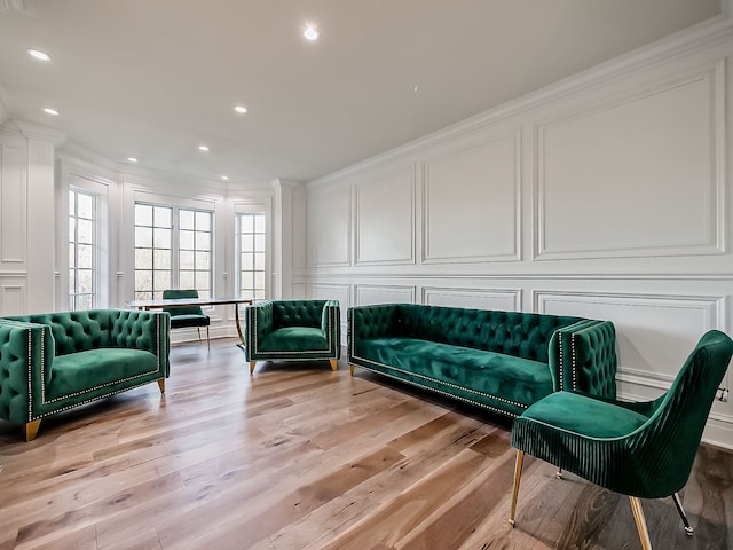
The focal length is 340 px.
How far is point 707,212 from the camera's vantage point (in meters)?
2.25

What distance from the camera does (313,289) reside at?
588 cm

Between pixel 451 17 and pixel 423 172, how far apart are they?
199 centimetres

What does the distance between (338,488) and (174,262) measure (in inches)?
197

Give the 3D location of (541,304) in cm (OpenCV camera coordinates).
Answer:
(156, 26, 305)

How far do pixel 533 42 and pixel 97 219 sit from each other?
5.60 metres

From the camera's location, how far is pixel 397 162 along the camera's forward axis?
14.4 feet

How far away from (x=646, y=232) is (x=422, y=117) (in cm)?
220

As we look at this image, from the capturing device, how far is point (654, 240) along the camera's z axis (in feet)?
8.05

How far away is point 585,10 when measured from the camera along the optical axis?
2.08 meters

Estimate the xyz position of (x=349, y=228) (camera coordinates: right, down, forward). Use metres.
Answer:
(-0.25, -0.70, 5.11)

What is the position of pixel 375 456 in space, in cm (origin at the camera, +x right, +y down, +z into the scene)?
(5, 109, 205)

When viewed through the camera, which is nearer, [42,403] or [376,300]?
[42,403]

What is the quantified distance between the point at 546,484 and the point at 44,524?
237 cm

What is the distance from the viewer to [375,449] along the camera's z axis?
6.97 feet

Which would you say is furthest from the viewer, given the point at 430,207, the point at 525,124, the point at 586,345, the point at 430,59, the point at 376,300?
the point at 376,300

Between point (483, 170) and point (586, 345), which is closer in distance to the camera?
point (586, 345)

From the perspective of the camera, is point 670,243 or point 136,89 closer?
point 670,243

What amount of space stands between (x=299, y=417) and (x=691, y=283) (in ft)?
9.50

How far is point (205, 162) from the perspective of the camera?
191 inches

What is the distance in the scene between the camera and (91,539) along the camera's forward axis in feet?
4.61

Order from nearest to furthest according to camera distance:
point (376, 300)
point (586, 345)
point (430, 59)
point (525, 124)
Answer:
point (586, 345)
point (430, 59)
point (525, 124)
point (376, 300)

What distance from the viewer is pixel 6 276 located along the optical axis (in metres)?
3.54
